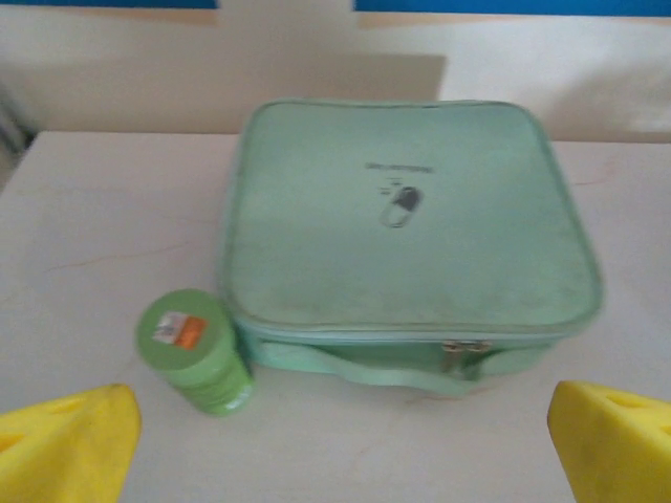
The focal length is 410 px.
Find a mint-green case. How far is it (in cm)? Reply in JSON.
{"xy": [406, 245], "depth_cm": 28.3}
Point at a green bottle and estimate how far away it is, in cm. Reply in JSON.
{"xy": [185, 334], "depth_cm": 22.5}
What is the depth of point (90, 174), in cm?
43.7
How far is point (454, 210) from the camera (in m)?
0.299
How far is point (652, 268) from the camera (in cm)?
37.4
